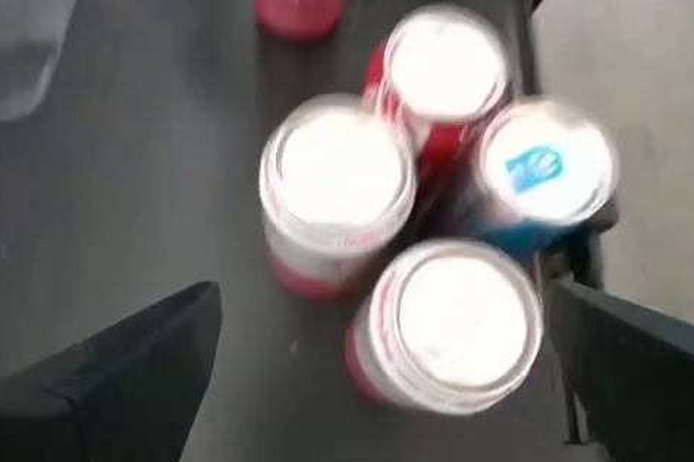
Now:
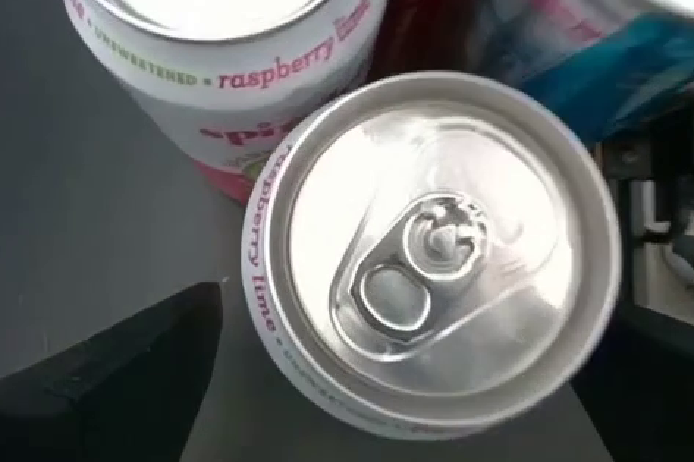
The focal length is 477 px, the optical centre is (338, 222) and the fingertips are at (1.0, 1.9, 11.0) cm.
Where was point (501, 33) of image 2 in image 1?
[466, 211]
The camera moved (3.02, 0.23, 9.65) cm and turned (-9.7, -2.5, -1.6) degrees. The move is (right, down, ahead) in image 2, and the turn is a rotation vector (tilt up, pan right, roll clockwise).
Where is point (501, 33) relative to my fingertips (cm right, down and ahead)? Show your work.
In image 1: (466, 211)
Lens distortion: small
With the camera's turn undone = (466, 211) rotated by (9.7, 2.5, 1.6) degrees = (493, 132)
Disparity in y = 132 - 33 = 99 px
Pixels from centre = 132 - 222 = -90 px
Depth = (focal length × move down - pixels from centre × move ahead) / disparity = (477 × 0.23 - (-90) × 9.65) / 99 = (109.71 - (-868.5)) / 99 = 978.21 / 99 = 9.9 cm
Right of the camera = (x - centre x) × depth / focal length = (501 - 338) × 9.9 / 477 = 3.4 cm
Down from the camera = (y - centre y) × depth / focal length = (33 - 222) × 9.9 / 477 = -3.9 cm
Offset = (right, down, depth) - fingertips = (3.4, -3.9, 9.9) - (1.0, 1.9, 11.0) = (2.4, -5.8, -1.1) cm
Between the fingers? no
